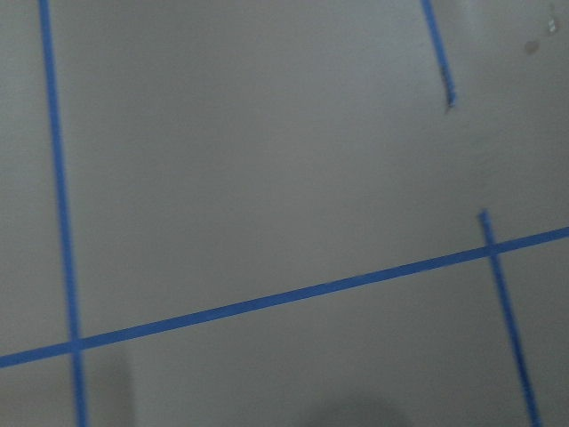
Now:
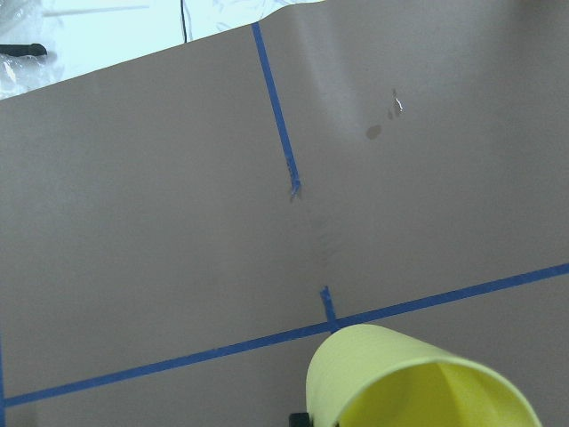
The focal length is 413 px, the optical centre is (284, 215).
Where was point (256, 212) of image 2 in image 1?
[404, 121]
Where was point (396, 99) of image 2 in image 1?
[552, 15]
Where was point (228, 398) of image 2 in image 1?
[380, 330]
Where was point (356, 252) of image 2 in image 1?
[517, 174]
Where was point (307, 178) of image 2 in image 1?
[461, 89]
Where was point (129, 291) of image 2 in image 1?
[247, 205]
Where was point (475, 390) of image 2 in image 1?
out of view
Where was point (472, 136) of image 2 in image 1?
out of view
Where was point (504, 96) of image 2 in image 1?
out of view
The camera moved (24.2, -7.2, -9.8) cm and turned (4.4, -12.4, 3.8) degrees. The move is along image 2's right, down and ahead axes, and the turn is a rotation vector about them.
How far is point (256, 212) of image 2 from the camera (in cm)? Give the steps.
In image 1: (404, 121)
Lens distortion: small
Without the rotation = (404, 121) rotated by (-4.4, 12.4, -3.8) degrees = (500, 136)
Disparity in x = 500 − 256 = 244 px
Pixels from centre = 500 − 284 = 216 px
Depth = (focal length × move right − pixels from centre × move ahead) ÷ disparity = (413 × 24.2 − 216 × (-9.8)) ÷ 244 = (9994.6 − (-2116.8)) ÷ 244 = 12111.4 ÷ 244 = 49.6 cm
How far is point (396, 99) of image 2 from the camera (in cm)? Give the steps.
In image 1: (552, 15)
Lens distortion: small
Without the rotation = (552, 15) rotated by (-4.4, 12.4, -3.8) degrees = (671, -2)
Disparity in x = 671 − 396 = 275 px
Pixels from centre = 671 − 284 = 387 px
Depth = (focal length × move right − pixels from centre × move ahead) ÷ disparity = (413 × 24.2 − 387 × (-9.8)) ÷ 275 = (9994.6 − (-3792.6)) ÷ 275 = 13787.2 ÷ 275 = 50.1 cm
